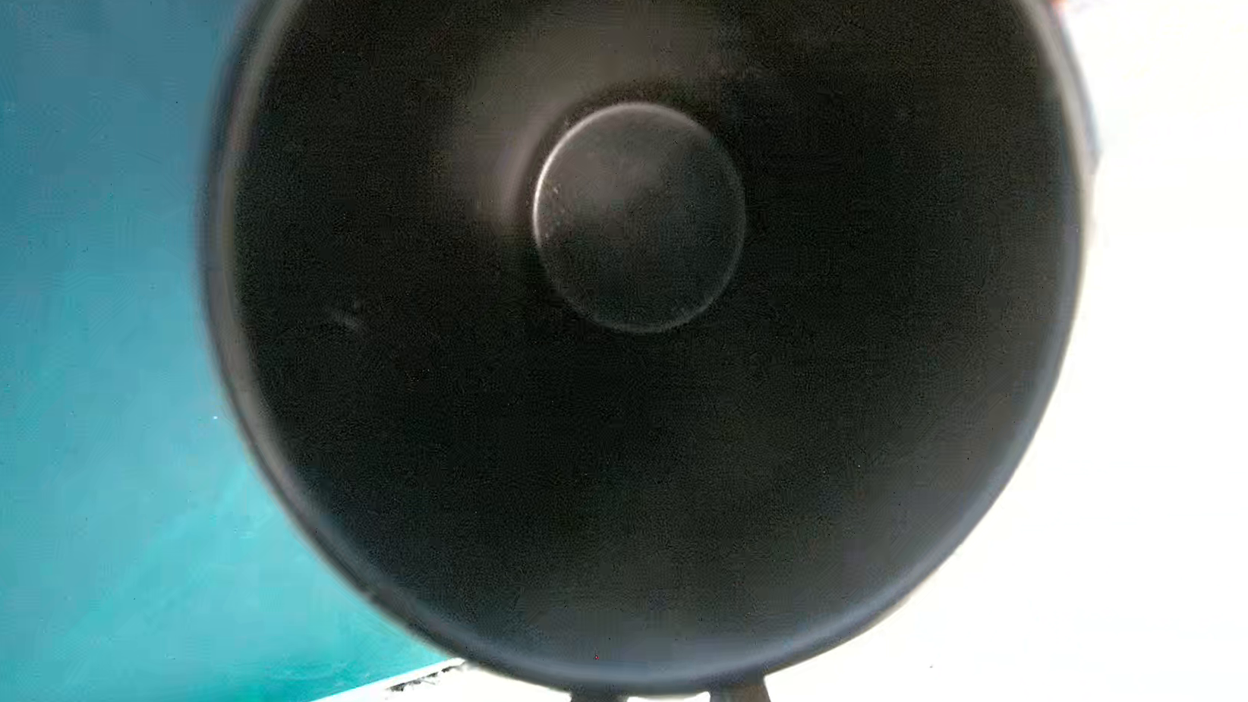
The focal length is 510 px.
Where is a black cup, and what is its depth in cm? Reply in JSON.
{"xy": [649, 181], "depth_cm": 12.5}
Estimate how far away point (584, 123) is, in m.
0.12
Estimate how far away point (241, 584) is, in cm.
18.5
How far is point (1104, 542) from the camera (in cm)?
20.0
